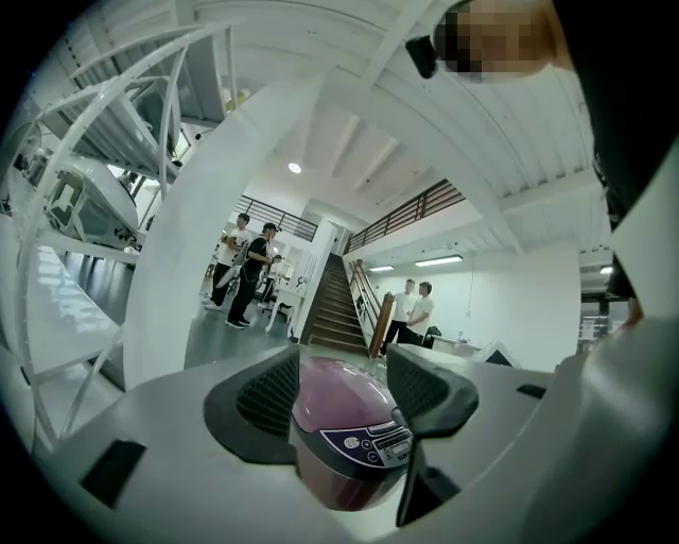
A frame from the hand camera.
What's the camera's distance to the stairs at x=333, y=312 in m? No need to be exact. Format: JSON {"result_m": 3.4}
Taking depth into account, what's the distance between the point at x=285, y=324 and the point at x=375, y=358 in m? No need to be exact. Format: JSON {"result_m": 1.9}
How far away from the viewer does the point at x=375, y=358 sit in m? No need to be exact. Format: JSON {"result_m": 2.8}
